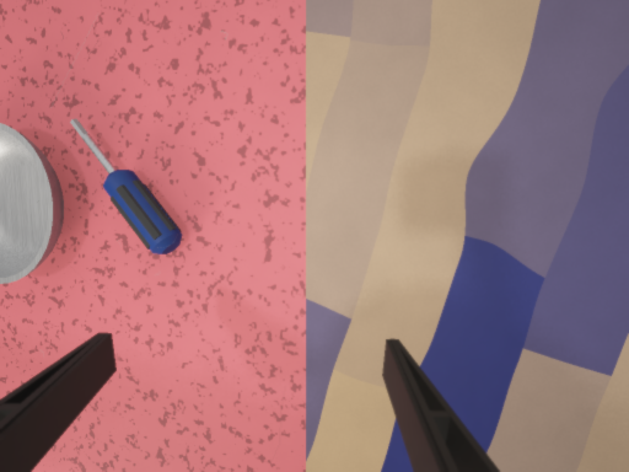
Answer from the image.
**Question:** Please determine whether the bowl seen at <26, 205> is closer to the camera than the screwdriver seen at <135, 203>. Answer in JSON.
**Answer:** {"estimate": false}

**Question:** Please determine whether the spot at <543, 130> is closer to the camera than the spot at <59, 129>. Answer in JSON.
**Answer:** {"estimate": true}

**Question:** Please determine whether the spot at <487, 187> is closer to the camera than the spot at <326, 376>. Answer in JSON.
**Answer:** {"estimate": true}

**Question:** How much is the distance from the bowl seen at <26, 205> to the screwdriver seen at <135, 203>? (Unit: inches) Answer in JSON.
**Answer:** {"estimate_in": 3.2}

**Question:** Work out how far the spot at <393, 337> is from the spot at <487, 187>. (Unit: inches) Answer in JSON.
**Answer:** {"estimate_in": 2.7}

